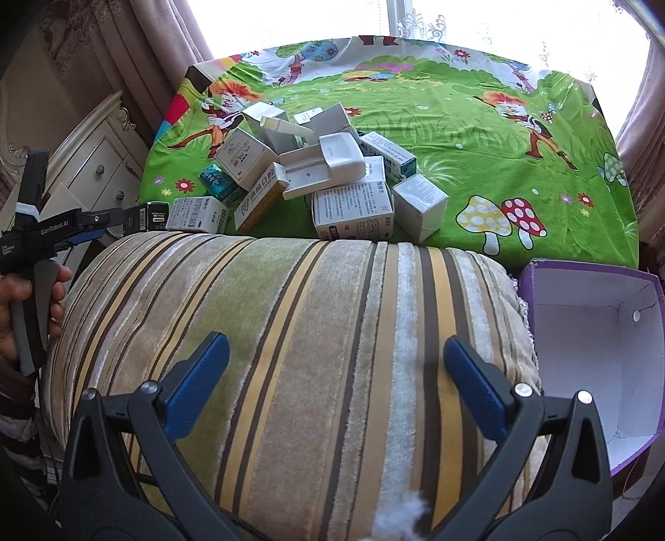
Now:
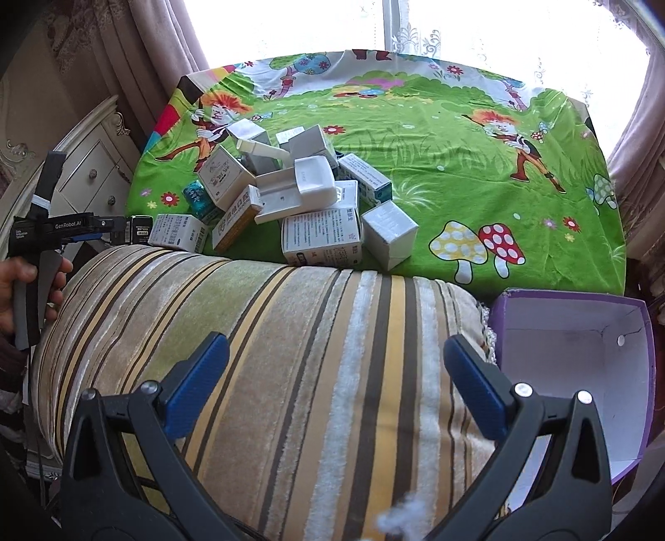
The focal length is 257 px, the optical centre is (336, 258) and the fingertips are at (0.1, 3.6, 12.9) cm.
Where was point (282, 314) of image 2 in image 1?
[328, 283]
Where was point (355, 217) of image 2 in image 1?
[386, 190]
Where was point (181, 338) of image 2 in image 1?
[215, 316]
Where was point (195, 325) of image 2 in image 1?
[231, 302]
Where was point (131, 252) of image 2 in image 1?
[149, 238]
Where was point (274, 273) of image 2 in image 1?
[310, 246]
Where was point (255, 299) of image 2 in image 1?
[295, 271]
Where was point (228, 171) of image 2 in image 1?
[250, 151]
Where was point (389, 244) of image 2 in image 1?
[423, 214]
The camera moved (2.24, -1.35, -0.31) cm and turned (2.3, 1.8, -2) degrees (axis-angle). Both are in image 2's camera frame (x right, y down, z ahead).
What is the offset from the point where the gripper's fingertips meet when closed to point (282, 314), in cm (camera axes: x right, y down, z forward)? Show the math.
Match in image 1: (328, 283)
Lens distortion: small
Corrected for the turn = (328, 283) rotated by (-2.3, -1.8, 2) degrees = (319, 293)
Parallax in x = 319 - 282 = 37 px
Pixels from centre = 319 - 336 = -17 px
Depth = (focal length · move right - pixels from centre · move ahead) / parallax = (257 · 2.24 - (-17) · (-0.31)) / 37 = (575.68 - 5.27) / 37 = 570.41 / 37 = 15.4 cm
Right of the camera ≈ -3.3 cm
Down from the camera ≈ 3.5 cm
From the fingertips = (right, down, depth) - fingertips = (-3.3, 3.5, 15.4) - (0.1, 3.6, 12.9) = (-3.4, -0.1, 2.5) cm
If I closed now, would that point be between the fingertips? no
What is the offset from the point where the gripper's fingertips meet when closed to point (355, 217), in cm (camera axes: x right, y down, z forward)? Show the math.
Match in image 1: (386, 190)
Lens distortion: too large to triangulate
Depth ≈ 22.4 cm
Right of the camera = (x - centre x) · depth / focal length = (355 - 336) · 22.4 / 257 = 1.7 cm
Down from the camera = (y - centre y) · depth / focal length = (217 - 258) · 22.4 / 257 = -3.6 cm
From the fingertips = (right, down, depth) - fingertips = (1.7, -3.6, 22.4) - (0.1, 3.6, 12.9) = (1.6, -7.2, 9.5) cm
If I closed now, would that point be between the fingertips? no
